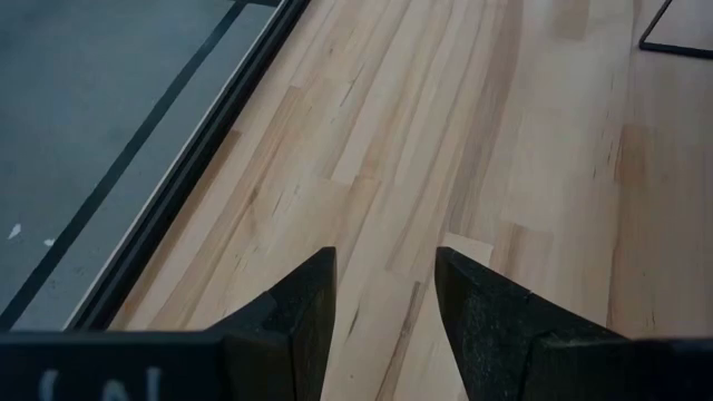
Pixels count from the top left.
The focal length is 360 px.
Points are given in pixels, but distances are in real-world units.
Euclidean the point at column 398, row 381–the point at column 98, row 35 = 236.7 cm.
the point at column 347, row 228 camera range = 33.2 cm.
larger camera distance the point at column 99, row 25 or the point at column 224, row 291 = The point at column 99, row 25.
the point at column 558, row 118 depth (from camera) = 35.9 cm.
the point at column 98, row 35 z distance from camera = 188.0 cm.
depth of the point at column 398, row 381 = 27.3 cm.
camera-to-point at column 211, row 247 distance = 33.8 cm.
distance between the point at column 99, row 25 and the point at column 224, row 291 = 228.9 cm.
